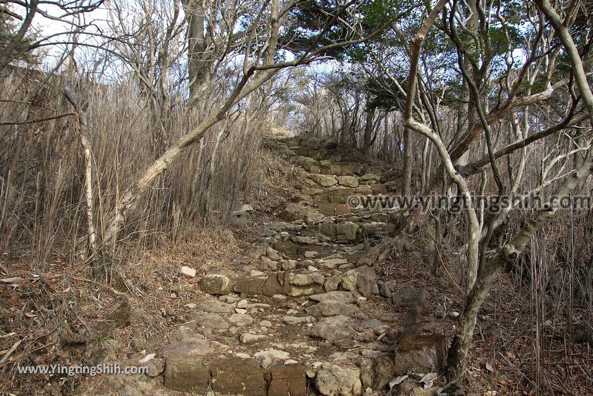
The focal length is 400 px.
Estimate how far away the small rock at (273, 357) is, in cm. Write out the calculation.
Edge pixels: (260, 364), (289, 353)
Physical span ≈ 21.8 cm
Span in the image = sqrt((289 - 260)^2 + (364 - 353)^2) = 31 px
Depth = focal length * physical span / span in the image = 400 * 21.8 / 31 = 281.3 cm
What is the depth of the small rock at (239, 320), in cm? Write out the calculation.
Edge pixels: (228, 319), (253, 321)
Physical span ≈ 21.2 cm
Span in the image = sqrt((253 - 228)^2 + (321 - 319)^2) = 25 px
Depth = focal length * physical span / span in the image = 400 * 21.2 / 25 = 339.2 cm
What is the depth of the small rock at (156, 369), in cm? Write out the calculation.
Edge pixels: (146, 365), (164, 365)
Physical span ≈ 11.5 cm
Span in the image = 164 - 146 = 18 px
Depth = focal length * physical span / span in the image = 400 * 11.5 / 18 = 255.6 cm
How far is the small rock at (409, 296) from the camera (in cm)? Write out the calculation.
Edge pixels: (391, 300), (426, 294)
Physical span ≈ 30.4 cm
Span in the image = sqrt((426 - 391)^2 + (300 - 294)^2) = 36 px
Depth = focal length * physical span / span in the image = 400 * 30.4 / 36 = 337.8 cm
